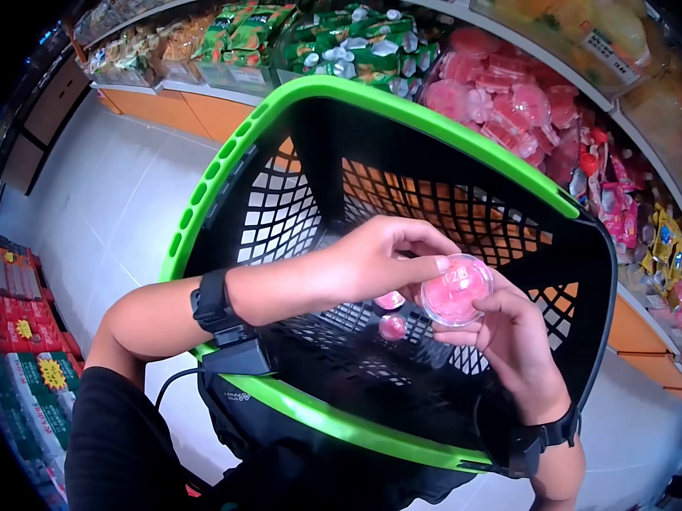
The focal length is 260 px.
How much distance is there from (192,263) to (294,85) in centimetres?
25.6

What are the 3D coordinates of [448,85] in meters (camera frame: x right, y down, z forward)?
(0.144, -0.240, 0.288)

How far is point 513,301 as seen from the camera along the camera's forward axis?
18.0 centimetres

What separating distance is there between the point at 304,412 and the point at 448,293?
0.177 meters

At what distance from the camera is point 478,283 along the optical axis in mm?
220

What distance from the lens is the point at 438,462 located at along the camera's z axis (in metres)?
0.194

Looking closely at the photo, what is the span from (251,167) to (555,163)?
471 millimetres

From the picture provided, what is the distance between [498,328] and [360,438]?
172 millimetres

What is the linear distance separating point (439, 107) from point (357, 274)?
0.284 m

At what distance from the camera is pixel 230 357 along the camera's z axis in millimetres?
196

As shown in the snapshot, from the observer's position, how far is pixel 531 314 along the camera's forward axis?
0.545ft

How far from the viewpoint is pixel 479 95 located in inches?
12.05

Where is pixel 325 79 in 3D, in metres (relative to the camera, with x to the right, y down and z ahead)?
(-0.025, -0.223, 0.277)

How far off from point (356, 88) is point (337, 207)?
0.331 metres

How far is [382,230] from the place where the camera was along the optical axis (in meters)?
0.206

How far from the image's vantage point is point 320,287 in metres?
0.189

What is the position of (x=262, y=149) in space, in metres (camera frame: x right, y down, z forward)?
(-0.109, -0.143, 0.326)

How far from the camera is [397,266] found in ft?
0.638
